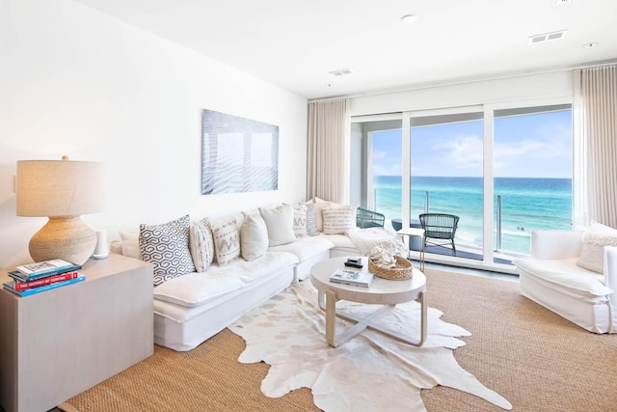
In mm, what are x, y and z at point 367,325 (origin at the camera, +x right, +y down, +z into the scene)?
(479, 966, 2559)

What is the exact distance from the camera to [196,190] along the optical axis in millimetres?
3453

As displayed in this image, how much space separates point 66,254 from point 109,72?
1.52 m

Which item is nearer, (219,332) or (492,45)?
(219,332)

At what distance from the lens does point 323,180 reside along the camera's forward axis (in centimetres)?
535

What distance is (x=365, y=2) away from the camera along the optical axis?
95.0 inches

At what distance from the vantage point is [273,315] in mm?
2836

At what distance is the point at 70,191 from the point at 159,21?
166 cm

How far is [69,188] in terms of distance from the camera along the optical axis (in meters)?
1.97

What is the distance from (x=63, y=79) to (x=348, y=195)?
3.90 meters

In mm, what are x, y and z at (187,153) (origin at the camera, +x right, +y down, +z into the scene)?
(-1276, -549, 3340)

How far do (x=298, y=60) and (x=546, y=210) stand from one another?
219 inches

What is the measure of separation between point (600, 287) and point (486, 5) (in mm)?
2406

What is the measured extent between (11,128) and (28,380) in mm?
1577

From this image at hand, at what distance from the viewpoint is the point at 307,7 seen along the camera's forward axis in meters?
2.47

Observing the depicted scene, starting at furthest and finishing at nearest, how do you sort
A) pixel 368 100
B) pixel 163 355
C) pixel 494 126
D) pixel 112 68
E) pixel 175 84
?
pixel 368 100
pixel 494 126
pixel 175 84
pixel 112 68
pixel 163 355

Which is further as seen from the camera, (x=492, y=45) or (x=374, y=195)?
(x=374, y=195)

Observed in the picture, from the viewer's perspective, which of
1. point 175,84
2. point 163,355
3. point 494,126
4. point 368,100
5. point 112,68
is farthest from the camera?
point 368,100

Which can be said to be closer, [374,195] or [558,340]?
[558,340]

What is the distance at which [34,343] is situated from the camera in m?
1.64

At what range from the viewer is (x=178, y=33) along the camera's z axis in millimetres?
2928

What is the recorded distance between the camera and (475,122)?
4523 millimetres

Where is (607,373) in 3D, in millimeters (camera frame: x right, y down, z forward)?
(1907, 1069, 2018)
